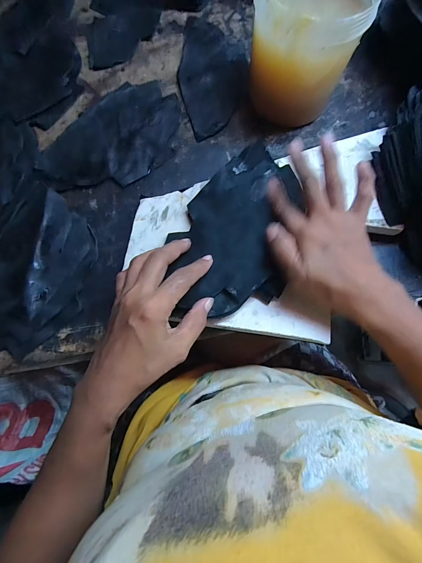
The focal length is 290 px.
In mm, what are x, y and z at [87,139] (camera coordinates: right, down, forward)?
(-156, -179, 361)

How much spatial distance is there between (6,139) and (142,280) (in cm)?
28.2

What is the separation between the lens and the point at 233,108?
0.381 metres

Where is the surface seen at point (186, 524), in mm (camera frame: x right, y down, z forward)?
(-13, 127, 150)

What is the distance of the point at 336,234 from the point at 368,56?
33.9cm

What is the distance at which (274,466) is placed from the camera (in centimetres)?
16.4

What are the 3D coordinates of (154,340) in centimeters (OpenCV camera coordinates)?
(-4.5, 4.6, 22.5)

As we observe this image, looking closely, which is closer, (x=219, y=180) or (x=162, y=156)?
(x=219, y=180)

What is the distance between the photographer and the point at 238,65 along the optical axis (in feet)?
1.304

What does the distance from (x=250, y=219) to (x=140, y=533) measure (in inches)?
9.89

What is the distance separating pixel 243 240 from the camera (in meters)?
0.285

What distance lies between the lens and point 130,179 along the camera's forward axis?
0.352 metres

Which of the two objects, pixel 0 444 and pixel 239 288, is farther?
pixel 0 444

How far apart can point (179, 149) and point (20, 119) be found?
0.667 feet

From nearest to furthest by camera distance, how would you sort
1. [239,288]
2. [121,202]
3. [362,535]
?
[362,535], [239,288], [121,202]

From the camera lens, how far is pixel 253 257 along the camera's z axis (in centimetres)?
28.1

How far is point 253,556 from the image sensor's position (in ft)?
0.433

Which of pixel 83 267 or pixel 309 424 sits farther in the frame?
pixel 83 267

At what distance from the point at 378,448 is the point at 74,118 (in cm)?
47.0

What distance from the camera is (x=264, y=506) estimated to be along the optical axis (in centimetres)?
14.8

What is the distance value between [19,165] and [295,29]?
335 mm

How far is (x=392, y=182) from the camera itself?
0.311 metres

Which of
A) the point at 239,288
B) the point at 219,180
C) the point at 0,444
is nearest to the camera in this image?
the point at 239,288
